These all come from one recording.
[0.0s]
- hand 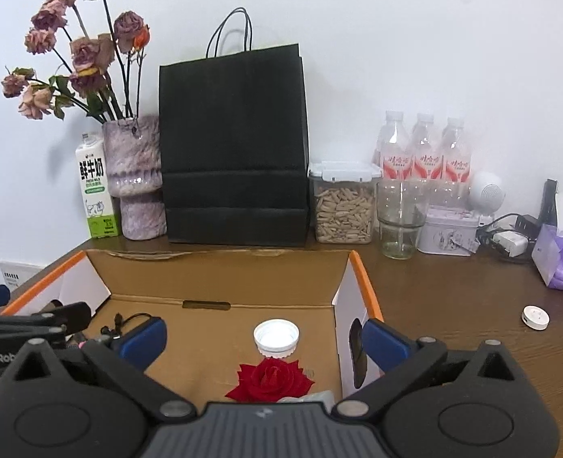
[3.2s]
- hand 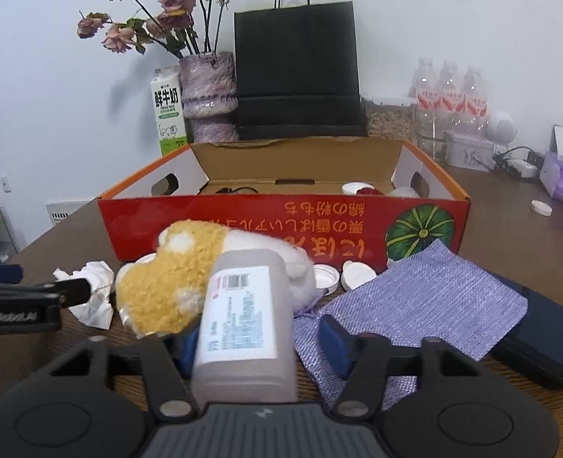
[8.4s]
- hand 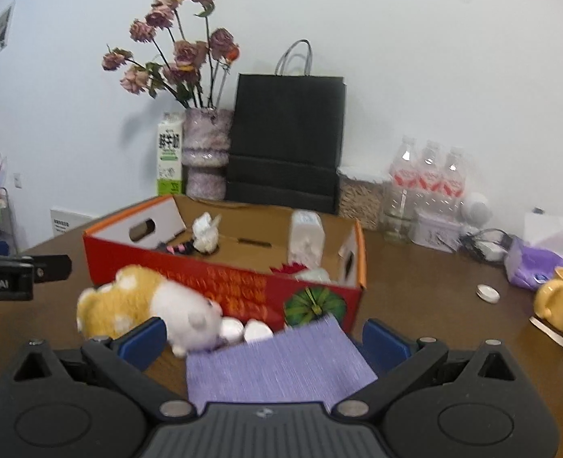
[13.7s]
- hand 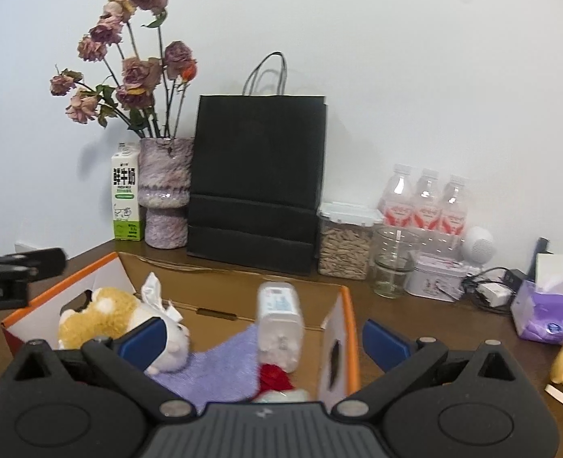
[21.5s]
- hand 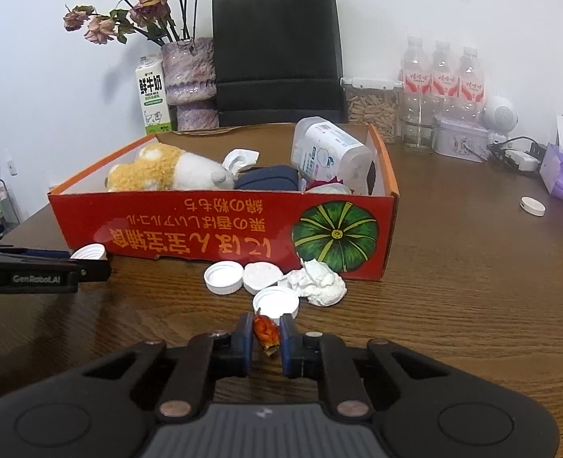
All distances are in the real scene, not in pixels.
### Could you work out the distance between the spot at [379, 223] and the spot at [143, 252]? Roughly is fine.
20 cm.

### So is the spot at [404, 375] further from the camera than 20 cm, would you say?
No.

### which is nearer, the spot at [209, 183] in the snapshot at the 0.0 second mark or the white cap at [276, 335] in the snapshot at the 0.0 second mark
The white cap at [276, 335] in the snapshot at the 0.0 second mark.

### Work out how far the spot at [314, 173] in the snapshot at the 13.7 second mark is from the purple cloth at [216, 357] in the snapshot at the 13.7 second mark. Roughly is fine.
35 cm.

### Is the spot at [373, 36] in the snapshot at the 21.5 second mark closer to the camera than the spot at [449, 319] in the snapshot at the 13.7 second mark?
No.

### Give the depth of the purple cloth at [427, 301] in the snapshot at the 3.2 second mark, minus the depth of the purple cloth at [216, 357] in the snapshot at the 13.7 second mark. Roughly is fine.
-10 cm.

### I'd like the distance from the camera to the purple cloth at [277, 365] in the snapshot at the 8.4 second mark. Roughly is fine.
23 cm.

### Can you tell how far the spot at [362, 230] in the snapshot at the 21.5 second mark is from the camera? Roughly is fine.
20 cm.

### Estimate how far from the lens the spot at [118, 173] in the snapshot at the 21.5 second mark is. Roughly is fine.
27 cm.

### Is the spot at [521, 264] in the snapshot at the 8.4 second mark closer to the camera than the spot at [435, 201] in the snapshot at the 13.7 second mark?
Yes.

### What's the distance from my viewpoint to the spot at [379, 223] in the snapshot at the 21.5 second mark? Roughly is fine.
19 cm.

